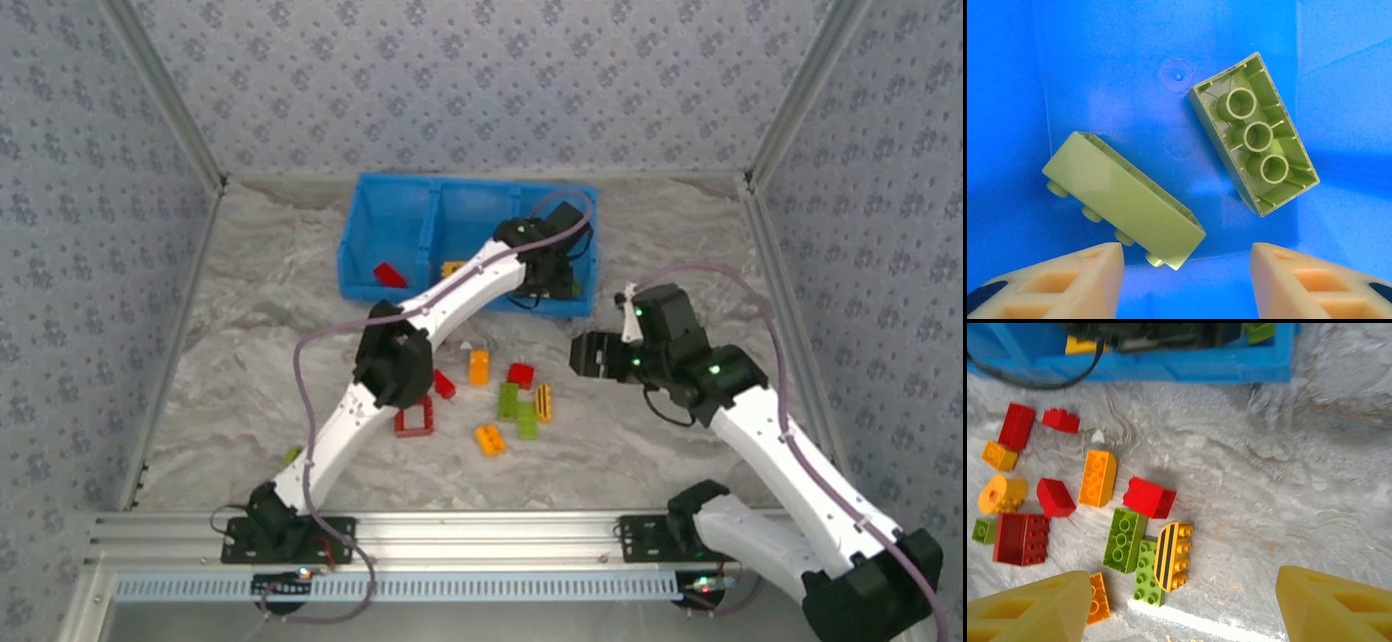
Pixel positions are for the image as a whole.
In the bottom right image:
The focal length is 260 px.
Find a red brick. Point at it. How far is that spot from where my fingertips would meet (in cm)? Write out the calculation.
Where the fingertips would meet: at (1183, 580), depth ≈ 9.3 cm
Red brick: at (1149, 497), depth ≈ 25.2 cm
Forward = object depth − fingertip depth = 25.2 − 9.3 = 15.9 cm
Right of the fingertips ≈ -3.1 cm
Down from the fingertips ≈ -2.1 cm
Total distance = √(forward² + right² + down²) = √(15.9² + (-3.1)² + (-2.1)²) = 16.3 cm
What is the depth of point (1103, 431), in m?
0.328
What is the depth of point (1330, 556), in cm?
21.4
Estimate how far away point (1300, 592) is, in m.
0.076
